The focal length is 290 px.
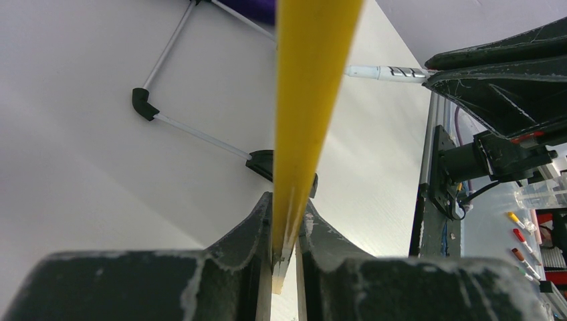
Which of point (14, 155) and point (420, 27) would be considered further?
point (420, 27)

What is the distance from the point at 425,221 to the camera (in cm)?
43.7

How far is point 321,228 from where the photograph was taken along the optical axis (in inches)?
3.72

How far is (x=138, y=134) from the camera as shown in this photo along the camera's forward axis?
208 mm

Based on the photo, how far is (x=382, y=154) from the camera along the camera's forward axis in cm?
41.9

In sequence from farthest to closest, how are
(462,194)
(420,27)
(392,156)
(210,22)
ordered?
(420,27)
(462,194)
(392,156)
(210,22)

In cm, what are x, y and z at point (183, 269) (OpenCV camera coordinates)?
(-1.2, 1.2, 3.3)

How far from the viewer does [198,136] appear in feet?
0.780

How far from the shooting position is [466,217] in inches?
21.69

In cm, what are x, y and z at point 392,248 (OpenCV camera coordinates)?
(13.3, 11.0, 36.4)

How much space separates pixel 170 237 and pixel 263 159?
0.102m

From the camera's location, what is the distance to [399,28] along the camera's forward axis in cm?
68.3

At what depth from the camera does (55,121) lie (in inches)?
7.02

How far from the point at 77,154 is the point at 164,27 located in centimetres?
13.5

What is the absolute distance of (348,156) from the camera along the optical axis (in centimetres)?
36.4

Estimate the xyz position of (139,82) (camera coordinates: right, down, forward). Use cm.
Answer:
(-11.5, -6.1, 22.1)

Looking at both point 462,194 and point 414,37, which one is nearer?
point 462,194

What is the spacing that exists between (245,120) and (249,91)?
0.117 ft

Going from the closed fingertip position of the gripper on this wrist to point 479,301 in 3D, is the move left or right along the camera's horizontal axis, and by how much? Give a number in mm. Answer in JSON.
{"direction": "right", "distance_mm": 22}

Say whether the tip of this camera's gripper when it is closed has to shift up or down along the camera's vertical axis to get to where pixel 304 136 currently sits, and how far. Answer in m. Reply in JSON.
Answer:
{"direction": "up", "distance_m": 0.023}

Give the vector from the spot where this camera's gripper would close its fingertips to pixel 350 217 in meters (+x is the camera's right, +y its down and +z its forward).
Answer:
(0.074, 0.045, 0.181)

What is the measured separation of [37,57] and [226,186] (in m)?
0.151

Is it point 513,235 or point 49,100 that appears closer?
point 49,100

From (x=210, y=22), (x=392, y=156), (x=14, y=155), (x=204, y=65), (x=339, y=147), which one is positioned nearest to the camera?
(x=14, y=155)

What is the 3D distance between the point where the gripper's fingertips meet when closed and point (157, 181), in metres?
0.108

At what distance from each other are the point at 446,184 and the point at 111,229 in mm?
513

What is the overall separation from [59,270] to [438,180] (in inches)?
21.18
